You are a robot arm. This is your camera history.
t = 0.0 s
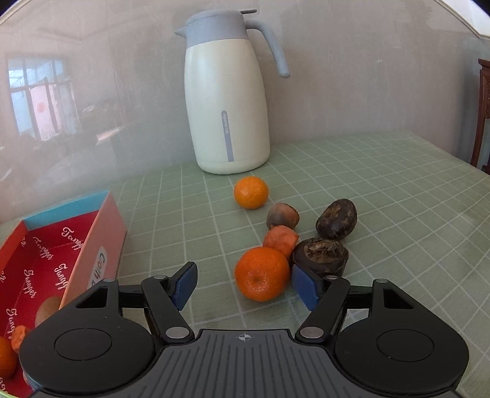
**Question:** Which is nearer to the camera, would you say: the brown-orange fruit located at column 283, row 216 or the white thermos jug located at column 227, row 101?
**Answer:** the brown-orange fruit

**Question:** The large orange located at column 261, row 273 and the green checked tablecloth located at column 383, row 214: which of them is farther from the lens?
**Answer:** the green checked tablecloth

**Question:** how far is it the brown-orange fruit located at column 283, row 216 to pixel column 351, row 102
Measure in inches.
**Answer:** 16.5 inches

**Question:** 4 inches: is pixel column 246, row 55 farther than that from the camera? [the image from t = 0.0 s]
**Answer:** yes

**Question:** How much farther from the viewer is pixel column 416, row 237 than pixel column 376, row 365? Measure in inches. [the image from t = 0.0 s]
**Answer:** 5.7 inches

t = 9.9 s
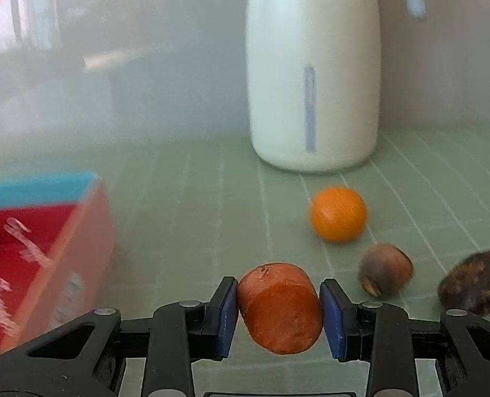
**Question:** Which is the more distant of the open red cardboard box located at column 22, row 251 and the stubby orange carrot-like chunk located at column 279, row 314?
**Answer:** the open red cardboard box

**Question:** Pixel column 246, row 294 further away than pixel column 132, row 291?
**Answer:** no

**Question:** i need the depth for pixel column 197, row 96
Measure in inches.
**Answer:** 17.2 inches

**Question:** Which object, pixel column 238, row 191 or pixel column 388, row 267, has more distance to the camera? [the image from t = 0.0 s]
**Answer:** pixel column 238, row 191

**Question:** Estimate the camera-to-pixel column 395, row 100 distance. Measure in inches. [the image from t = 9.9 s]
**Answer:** 17.0 inches

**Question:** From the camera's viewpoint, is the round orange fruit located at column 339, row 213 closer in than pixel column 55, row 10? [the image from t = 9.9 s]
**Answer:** yes

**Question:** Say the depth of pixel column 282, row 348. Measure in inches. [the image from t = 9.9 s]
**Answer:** 4.9 inches

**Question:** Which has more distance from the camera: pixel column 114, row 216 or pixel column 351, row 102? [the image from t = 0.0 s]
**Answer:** pixel column 351, row 102

